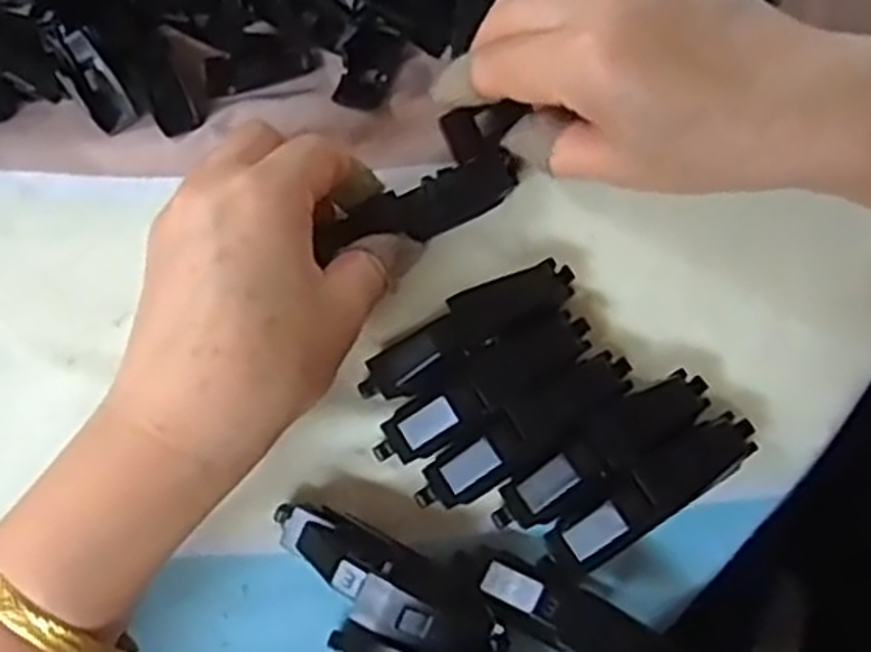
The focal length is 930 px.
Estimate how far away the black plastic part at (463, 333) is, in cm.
31.7
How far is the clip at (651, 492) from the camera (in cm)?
29.7
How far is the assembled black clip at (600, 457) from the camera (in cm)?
30.1
